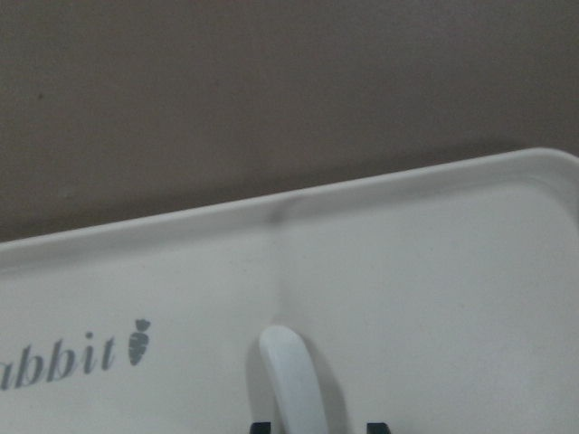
how far between the spot at (82, 287) and the spot at (508, 202)
(Unit: millimetres)
Answer:
173
Estimate the camera's range to the spot at (276, 268). (Unit: millimetres)
Answer:
165
how far apart the spot at (109, 70) and the spot at (276, 268)
(Unit: millimetres)
Answer:
101
Taking 300 millimeters as the threshold, is the spot at (557, 190) beyond it from the camera? Return a boolean.
Answer:
False
Estimate depth: the spot at (435, 26). (Unit: millimetres)
Answer:
178
please estimate depth for the spot at (237, 305)
(Unit: millimetres)
Answer:
163
Guess how far the spot at (109, 70) is from the lens. (Unit: millimetres)
Answer:
164
What depth does the camera see the spot at (82, 287) at? (Unit: millimetres)
Answer:
158
